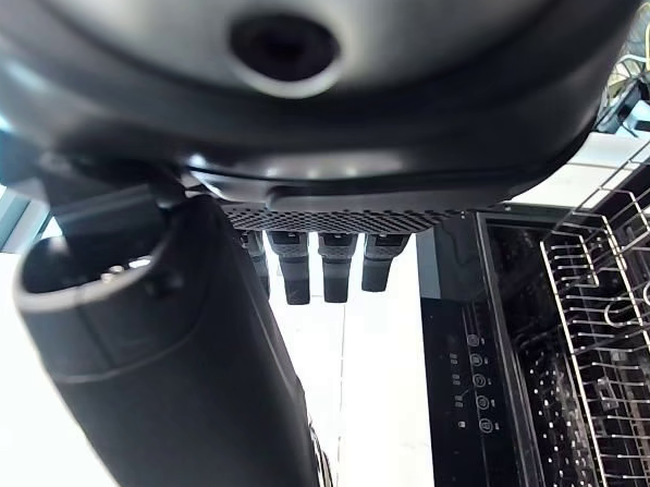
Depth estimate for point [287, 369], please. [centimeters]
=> 7.8 centimeters
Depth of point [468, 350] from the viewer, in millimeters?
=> 370 millimeters
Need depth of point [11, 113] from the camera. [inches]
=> 1.8 inches
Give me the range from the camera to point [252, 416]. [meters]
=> 0.064 meters
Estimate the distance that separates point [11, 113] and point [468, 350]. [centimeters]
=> 41.0 centimeters
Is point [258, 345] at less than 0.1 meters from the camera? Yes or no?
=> yes
